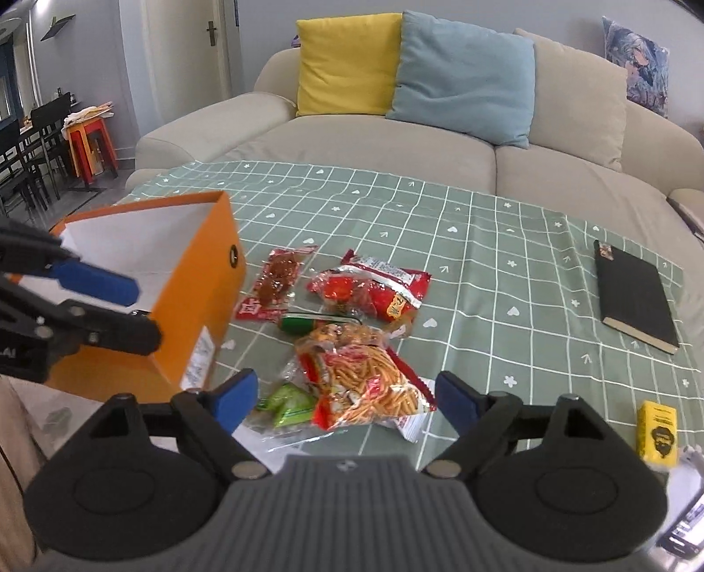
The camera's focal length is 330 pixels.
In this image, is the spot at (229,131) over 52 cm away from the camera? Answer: yes
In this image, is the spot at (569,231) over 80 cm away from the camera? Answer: no
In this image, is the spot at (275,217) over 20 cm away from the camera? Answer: yes
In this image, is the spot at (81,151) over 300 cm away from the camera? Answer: no
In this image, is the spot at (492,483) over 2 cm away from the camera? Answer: yes
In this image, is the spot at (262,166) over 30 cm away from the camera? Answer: yes
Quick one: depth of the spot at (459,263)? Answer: 42.4 cm
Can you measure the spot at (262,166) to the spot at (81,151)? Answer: 215.5 cm
